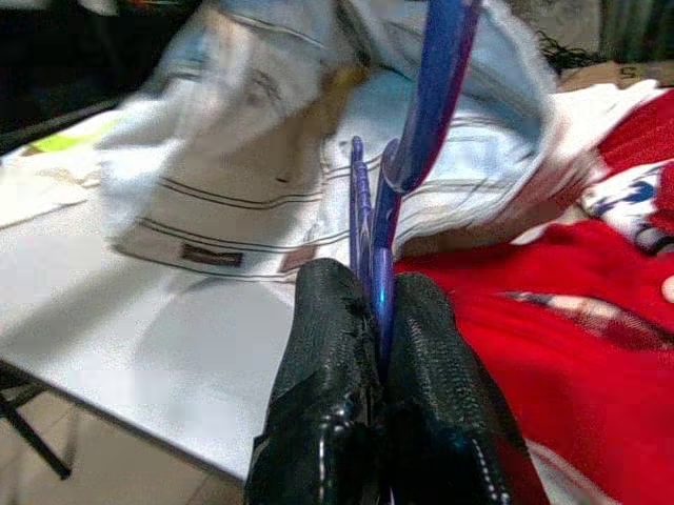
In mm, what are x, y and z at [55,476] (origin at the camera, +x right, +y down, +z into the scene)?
(-651, 520, 995)

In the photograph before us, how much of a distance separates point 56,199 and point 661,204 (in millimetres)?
661

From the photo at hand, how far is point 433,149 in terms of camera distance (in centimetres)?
6.1

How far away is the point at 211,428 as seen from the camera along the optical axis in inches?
8.53

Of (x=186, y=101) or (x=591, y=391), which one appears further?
(x=186, y=101)

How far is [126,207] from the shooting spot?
0.273 metres

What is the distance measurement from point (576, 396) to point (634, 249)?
4.03 inches

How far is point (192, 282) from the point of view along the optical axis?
0.338 meters

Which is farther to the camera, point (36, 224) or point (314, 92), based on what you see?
point (36, 224)

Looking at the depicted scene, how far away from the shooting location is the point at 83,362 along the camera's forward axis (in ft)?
0.904

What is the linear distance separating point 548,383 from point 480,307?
0.040 metres

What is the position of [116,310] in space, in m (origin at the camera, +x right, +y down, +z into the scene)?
(-0.164, 0.044, 0.318)

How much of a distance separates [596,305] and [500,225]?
7.4cm

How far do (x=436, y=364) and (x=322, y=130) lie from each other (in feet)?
0.997

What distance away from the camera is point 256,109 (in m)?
0.294

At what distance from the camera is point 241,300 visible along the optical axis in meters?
0.305

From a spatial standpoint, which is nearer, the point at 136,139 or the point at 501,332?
the point at 501,332

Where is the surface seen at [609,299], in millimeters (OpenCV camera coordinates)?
(102, 18, 159)

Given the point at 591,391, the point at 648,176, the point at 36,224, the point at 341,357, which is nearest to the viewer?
the point at 341,357

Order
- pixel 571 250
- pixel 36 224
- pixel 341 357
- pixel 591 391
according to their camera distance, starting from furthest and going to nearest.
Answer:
pixel 36 224, pixel 571 250, pixel 591 391, pixel 341 357

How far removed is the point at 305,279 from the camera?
8.1cm

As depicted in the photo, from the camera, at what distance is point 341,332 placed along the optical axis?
0.065 m

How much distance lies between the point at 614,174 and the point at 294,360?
0.334m
